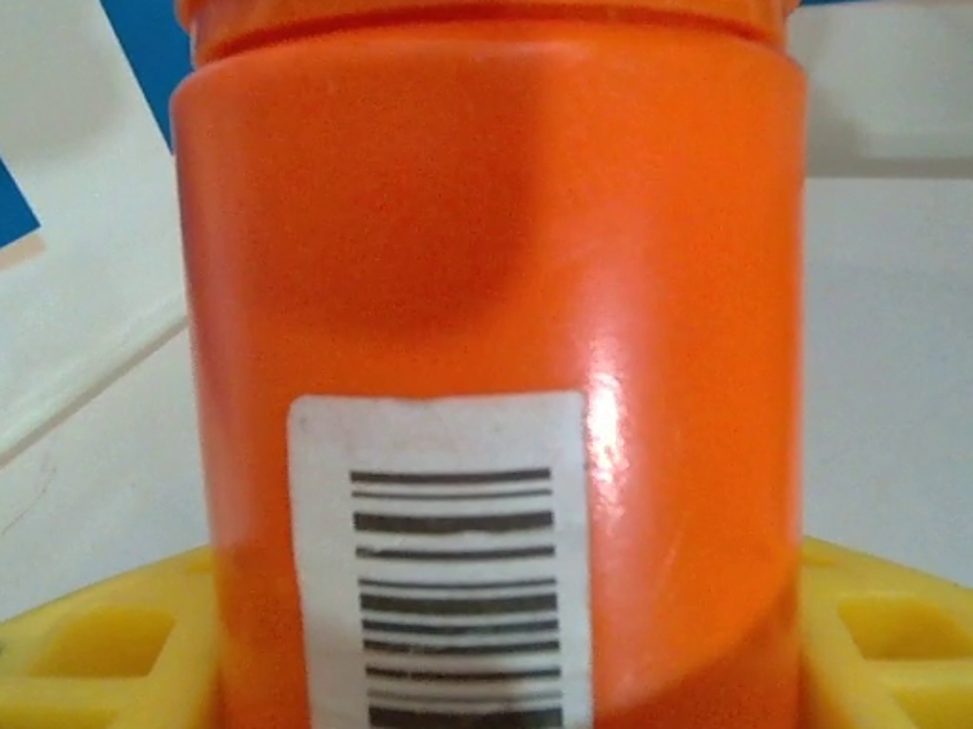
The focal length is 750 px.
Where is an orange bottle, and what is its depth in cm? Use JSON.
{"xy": [485, 306], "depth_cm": 5.0}
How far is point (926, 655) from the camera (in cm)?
6.5
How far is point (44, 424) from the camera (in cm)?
55.5
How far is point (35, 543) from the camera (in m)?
0.442
